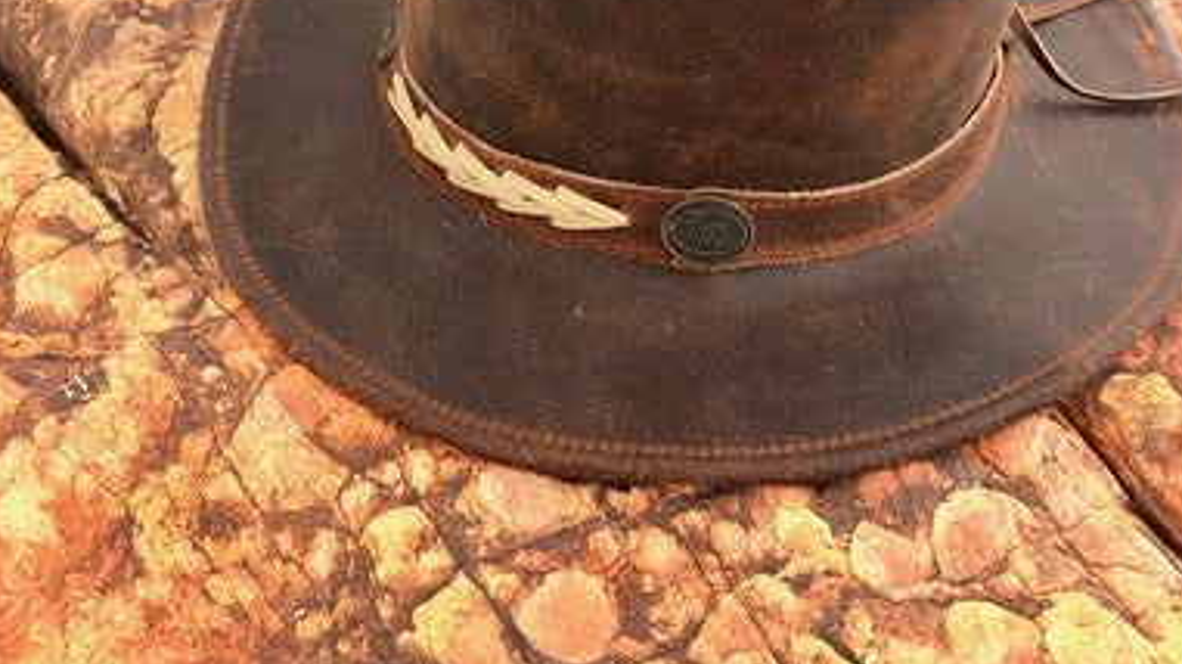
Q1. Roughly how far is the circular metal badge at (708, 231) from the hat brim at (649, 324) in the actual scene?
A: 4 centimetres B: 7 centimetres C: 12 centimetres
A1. A

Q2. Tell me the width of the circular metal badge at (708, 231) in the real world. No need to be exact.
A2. 3 centimetres

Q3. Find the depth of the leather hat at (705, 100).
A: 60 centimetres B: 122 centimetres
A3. A

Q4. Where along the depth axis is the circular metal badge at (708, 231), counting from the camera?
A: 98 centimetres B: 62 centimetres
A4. B

